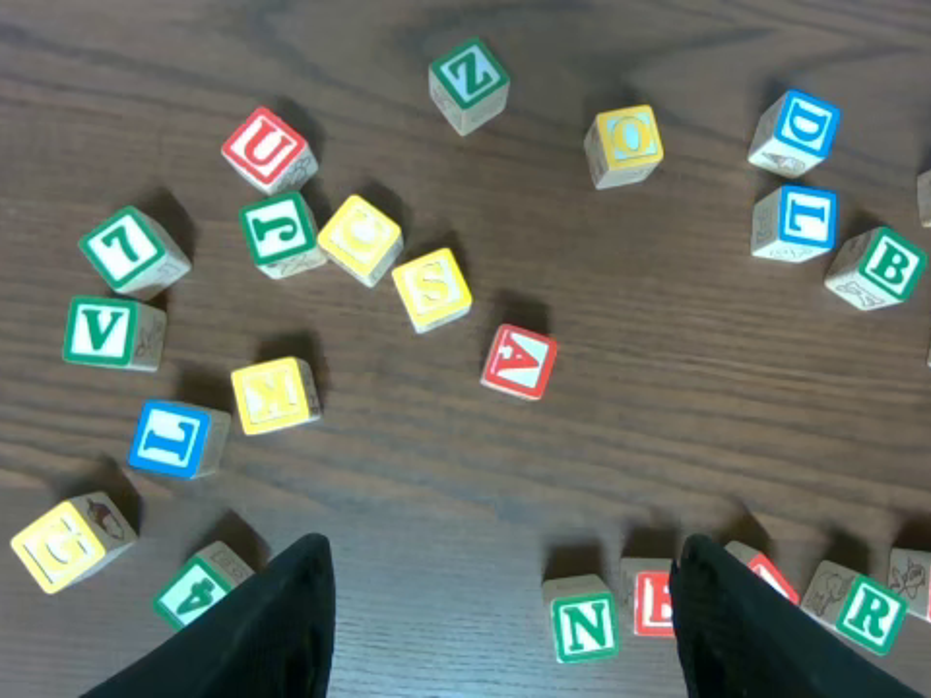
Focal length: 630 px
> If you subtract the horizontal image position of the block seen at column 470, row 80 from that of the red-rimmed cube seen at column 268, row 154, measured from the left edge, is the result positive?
No
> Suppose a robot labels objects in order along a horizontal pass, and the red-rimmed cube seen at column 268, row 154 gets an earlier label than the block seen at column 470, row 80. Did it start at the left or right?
Left
